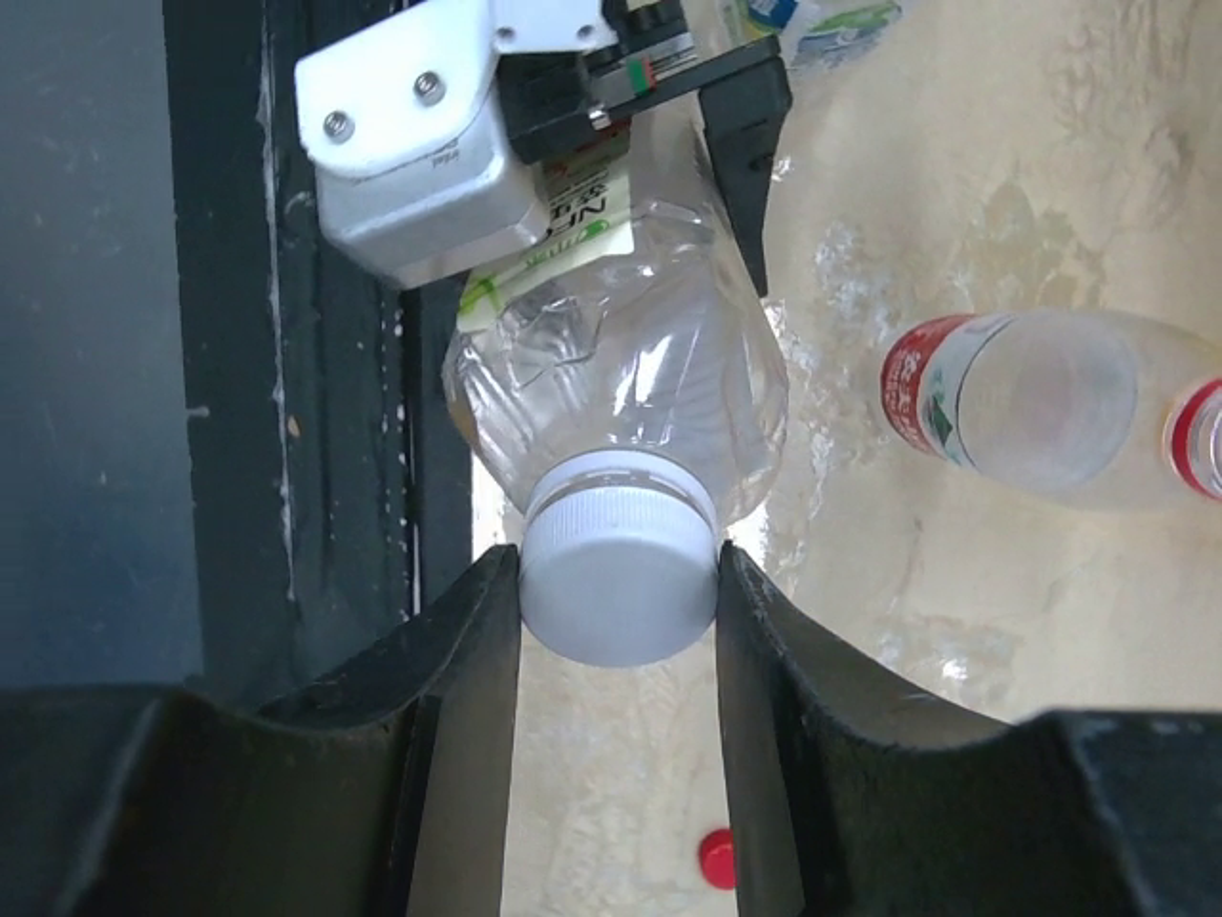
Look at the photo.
Operator: If only a small patch of counter is free, is the large bottle located at [617, 383] the better one to put there rather than the white cap located at [617, 591]?
Robot: No
Operator: In a NumPy image array indexed as img[row, col] with row 0 at the top, is the row index of the large bottle located at [617, 383] smaller than that of the white cap located at [617, 591]?
Robot: Yes
Operator: Which one could be packed into the other's tight-fitting case, the large bottle located at [617, 383] or the white cap located at [617, 591]?
Robot: The white cap
Operator: Ranking the objects by how close they appear to the image's bottom edge, closest first, does the large bottle located at [617, 383] rank above the white cap located at [617, 591]?
Robot: No
